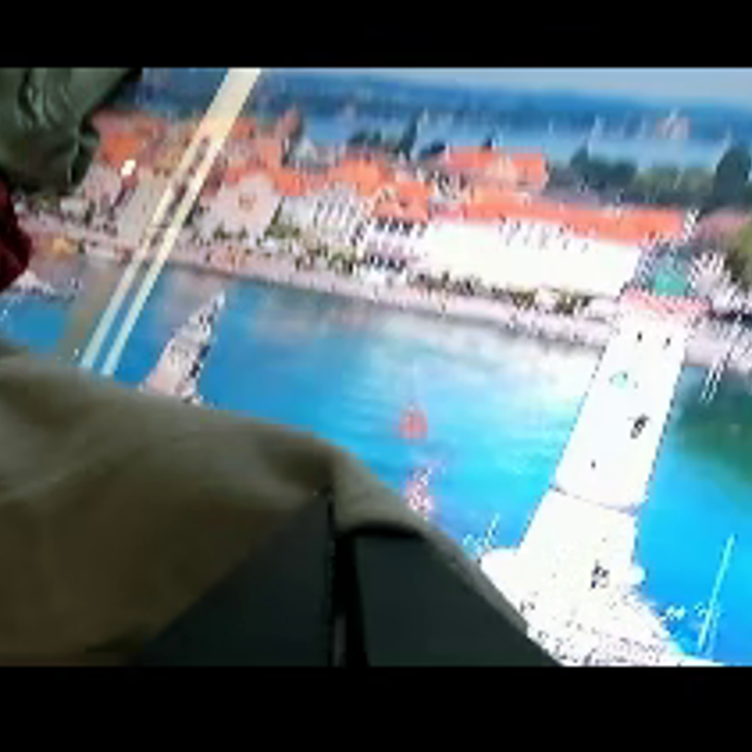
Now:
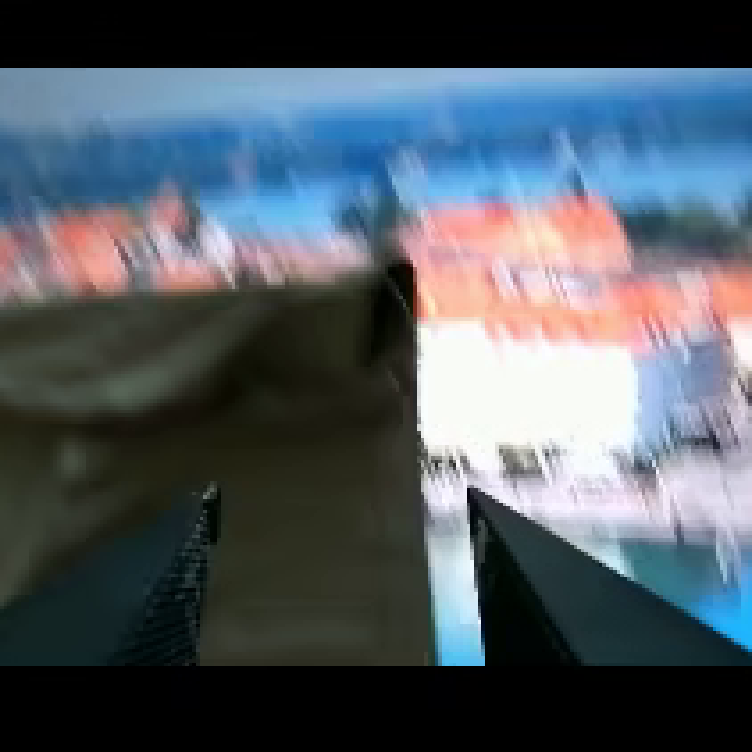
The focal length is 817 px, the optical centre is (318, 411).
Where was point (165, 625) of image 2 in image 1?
on the gripper
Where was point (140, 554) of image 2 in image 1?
on the gripper
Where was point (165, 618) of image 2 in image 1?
on the gripper
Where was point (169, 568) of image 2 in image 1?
on the gripper
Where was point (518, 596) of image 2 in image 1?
on the gripper
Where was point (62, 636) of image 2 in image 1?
on the gripper
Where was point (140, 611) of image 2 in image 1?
on the gripper
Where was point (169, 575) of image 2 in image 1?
on the gripper
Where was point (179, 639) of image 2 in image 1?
on the gripper
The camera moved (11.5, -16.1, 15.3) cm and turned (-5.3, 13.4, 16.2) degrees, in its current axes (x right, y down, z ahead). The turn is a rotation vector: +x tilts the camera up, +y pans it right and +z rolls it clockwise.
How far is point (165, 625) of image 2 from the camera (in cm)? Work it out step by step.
In image 1: it moves with the camera, so can't triangulate
Estimated depth: about 13.4 cm
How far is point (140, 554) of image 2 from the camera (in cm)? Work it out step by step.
In image 1: it moves with the camera, so can't triangulate
Estimated depth: about 13.1 cm
